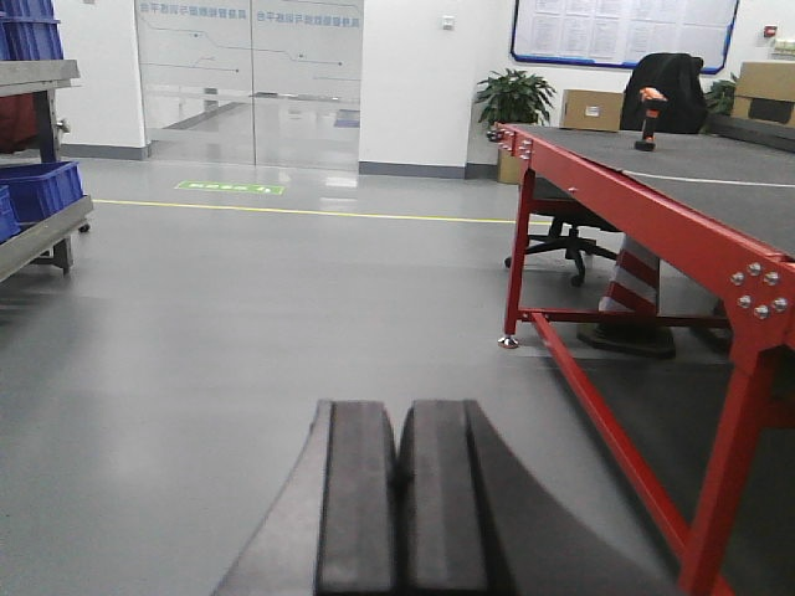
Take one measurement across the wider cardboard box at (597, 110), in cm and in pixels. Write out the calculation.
Actual span ≈ 21.4 cm
Edges: (563, 108), (619, 112)
Span in the image = √((619 − 563)² + (112 − 108)²) = 56 px
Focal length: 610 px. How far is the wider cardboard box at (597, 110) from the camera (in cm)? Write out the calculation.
Distance = focal length × actual span ÷ span in the image = 610 × 21.4 ÷ 56 = 233.1 cm
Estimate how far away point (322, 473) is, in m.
0.091
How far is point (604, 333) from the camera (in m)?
2.342
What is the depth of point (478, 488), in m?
0.090
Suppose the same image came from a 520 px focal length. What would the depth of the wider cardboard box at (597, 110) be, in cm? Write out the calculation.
Distance = focal length × actual span ÷ span in the image = 520 × 21.4 ÷ 56 = 198.7 cm
